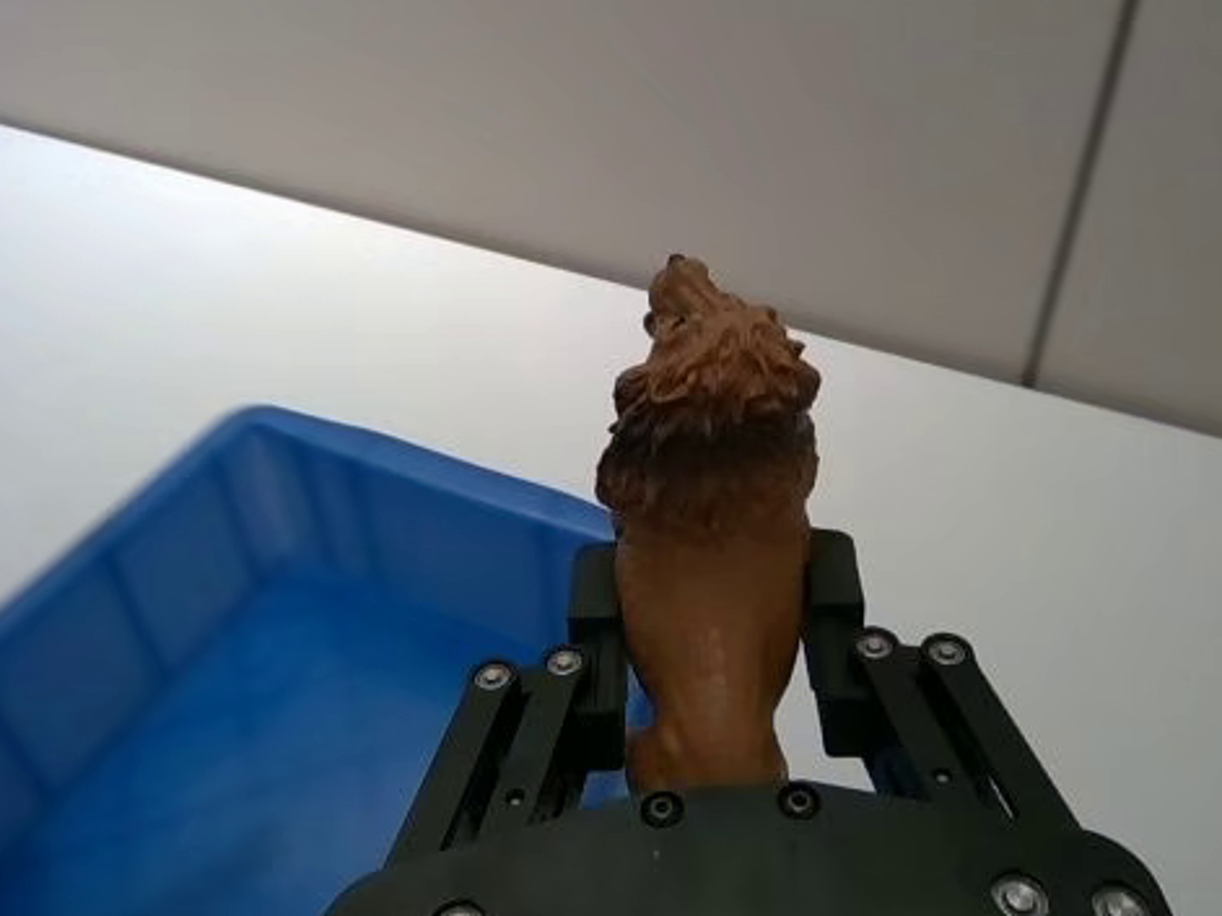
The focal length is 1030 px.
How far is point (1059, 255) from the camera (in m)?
0.461
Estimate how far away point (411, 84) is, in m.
0.568
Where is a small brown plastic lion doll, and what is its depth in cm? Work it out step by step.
Location: (709, 494)
Edge pixels: (615, 517), (806, 538)
Span in the image = √((806 − 615)² + (538 − 517)²) = 192 px
Actual span ≈ 3.0 cm
Depth = focal length × actual span / span in the image = 1030 × 3.0 / 192 = 16.1 cm
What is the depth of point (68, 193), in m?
0.616
